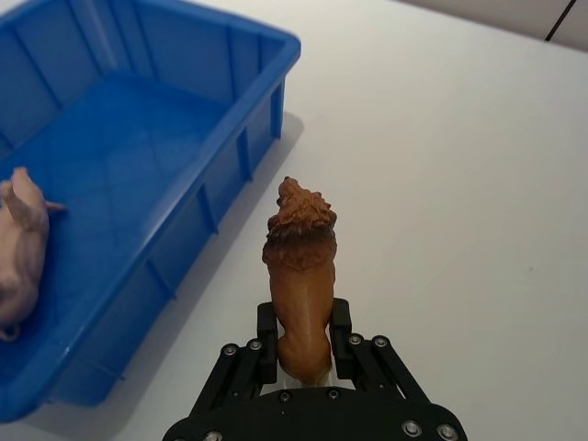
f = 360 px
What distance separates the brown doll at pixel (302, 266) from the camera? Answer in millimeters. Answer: 156 millimeters.
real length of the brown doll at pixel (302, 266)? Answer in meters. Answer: 0.083 meters.
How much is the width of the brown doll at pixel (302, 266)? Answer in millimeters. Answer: 29 millimeters.
